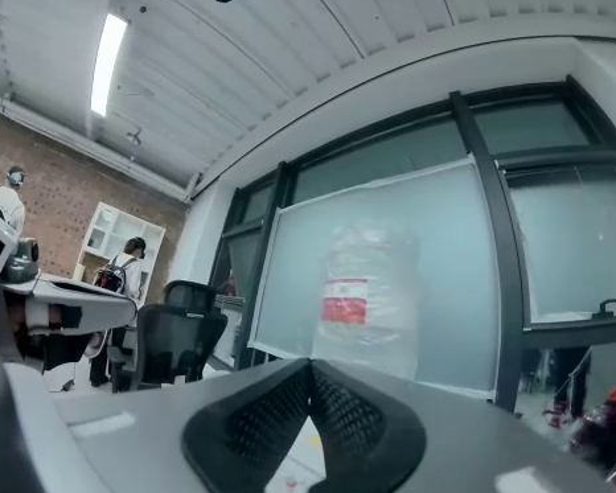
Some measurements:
How far does the bottle @ (368, 292) lie from the point of view of this shot? -> approx. 0.41 meters
In this picture, how far from the camera is the surface at (233, 184)? -> approx. 2.51 meters
Of the surface at (350, 255) and the surface at (150, 274), which one is farther from the camera? -> the surface at (150, 274)
Length of the straight line joining the bottle @ (368, 292) and the surface at (312, 313)? -> approx. 0.91 meters
Compare the depth of the surface at (323, 146) and the surface at (183, 148); which is closer to the camera? -> the surface at (323, 146)
how far the surface at (183, 148) from the surface at (233, 184) -> approx. 0.83 meters
